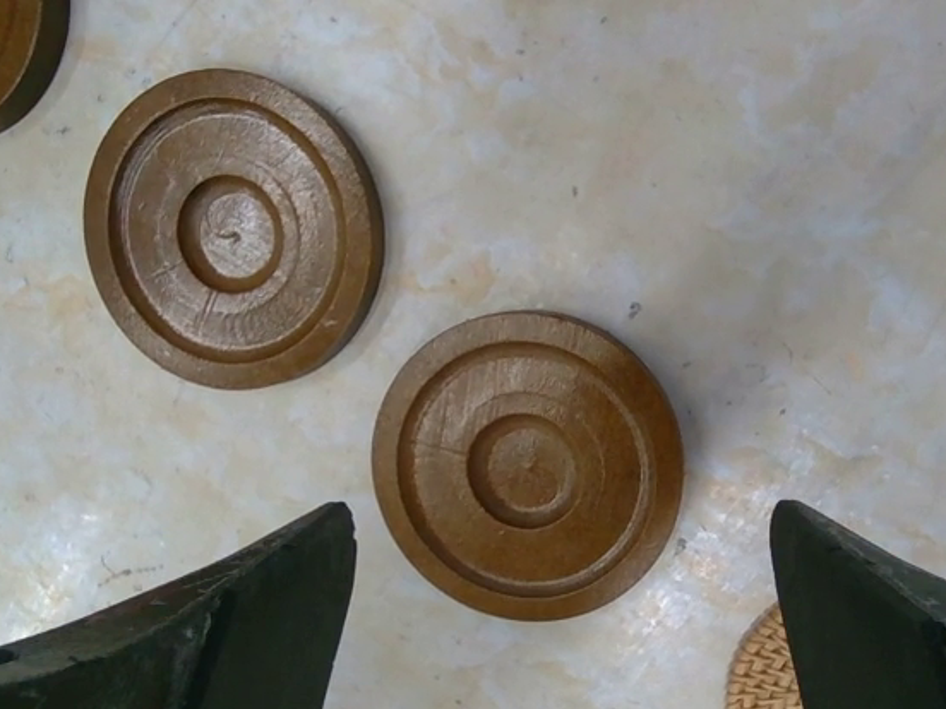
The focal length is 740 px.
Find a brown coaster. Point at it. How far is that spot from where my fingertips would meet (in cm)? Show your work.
Where the fingertips would meet: at (561, 518), depth: about 14.9 cm
Brown coaster: at (235, 226), depth: about 26.2 cm
Ahead = object depth - fingertip depth = 26.2 - 14.9 = 11.3 cm
Right of the fingertips: about -11.9 cm
Down from the fingertips: about -8.8 cm
Distance = sqrt(ahead^2 + right^2 + down^2) = sqrt(11.3^2 + (-11.9)^2 + (-8.8)^2) = 18.6 cm
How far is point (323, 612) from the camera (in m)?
0.128
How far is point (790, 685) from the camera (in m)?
0.263
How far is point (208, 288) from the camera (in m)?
0.265
